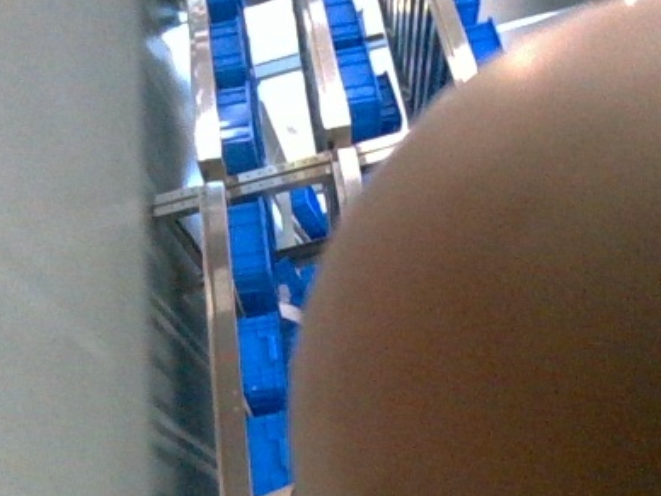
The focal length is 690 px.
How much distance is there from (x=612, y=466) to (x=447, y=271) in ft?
0.063

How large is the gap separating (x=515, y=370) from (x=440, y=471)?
0.033ft

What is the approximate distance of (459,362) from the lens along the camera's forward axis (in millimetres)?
54

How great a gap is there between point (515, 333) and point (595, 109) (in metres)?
0.019

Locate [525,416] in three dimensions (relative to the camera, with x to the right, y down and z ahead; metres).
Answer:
(0.015, 0.013, 0.051)

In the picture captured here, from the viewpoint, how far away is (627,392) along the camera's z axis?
0.049 metres

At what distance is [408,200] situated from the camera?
61 millimetres

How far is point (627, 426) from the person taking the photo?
0.049 m

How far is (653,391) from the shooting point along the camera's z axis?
0.049 metres

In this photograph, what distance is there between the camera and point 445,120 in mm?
64

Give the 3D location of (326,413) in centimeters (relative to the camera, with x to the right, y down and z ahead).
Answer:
(0.0, 1.5, 6.2)

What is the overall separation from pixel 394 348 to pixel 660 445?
21 millimetres

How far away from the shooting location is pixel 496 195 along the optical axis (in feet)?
0.185

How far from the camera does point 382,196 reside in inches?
2.53

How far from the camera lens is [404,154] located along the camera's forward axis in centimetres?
6.5

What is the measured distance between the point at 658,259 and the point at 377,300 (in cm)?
2.2

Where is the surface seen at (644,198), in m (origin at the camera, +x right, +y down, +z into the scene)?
(0.024, -0.004, 0.052)
